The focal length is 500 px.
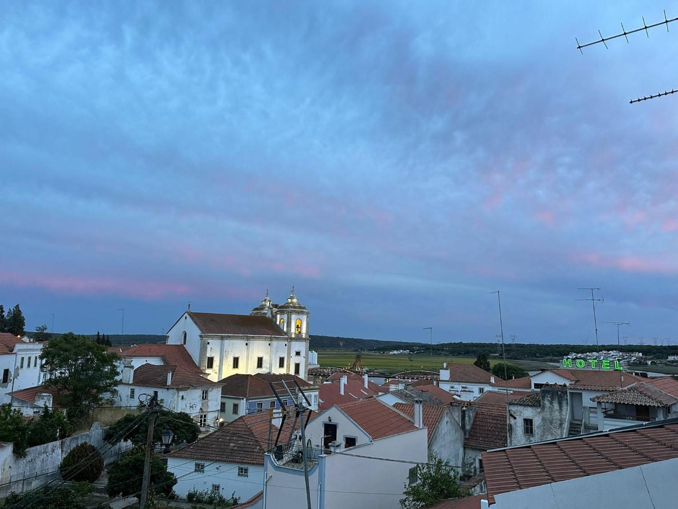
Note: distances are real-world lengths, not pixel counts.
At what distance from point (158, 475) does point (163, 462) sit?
1.72 metres

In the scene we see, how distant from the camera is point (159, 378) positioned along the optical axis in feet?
159

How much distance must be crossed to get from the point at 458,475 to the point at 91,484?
22.8 metres

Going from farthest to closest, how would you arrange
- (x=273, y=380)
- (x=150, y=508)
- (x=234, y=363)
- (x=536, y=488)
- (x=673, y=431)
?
(x=234, y=363)
(x=273, y=380)
(x=150, y=508)
(x=673, y=431)
(x=536, y=488)

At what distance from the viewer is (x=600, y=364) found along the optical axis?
163 feet

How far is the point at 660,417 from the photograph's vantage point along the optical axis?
25766mm

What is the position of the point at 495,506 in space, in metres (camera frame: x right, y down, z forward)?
(2.17, 3.50, 6.88)

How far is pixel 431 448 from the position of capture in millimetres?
30500

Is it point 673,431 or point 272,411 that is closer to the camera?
point 673,431

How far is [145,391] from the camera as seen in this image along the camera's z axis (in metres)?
47.7

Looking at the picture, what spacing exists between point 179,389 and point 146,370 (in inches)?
247

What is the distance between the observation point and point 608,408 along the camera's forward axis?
2748 centimetres

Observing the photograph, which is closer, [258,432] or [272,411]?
[272,411]

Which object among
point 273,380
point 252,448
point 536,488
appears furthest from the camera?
point 273,380

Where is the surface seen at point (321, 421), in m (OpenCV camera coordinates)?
(-0.94, 8.98, 26.56)

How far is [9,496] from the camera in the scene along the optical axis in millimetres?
24188

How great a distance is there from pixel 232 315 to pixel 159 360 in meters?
17.0

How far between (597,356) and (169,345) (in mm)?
56472

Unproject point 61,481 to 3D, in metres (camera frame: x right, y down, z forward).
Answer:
(-14.30, 11.71, 25.55)

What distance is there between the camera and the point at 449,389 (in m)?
76.2

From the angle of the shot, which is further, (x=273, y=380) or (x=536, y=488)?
(x=273, y=380)

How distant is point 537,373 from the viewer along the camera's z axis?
53.5 m

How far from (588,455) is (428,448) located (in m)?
23.5
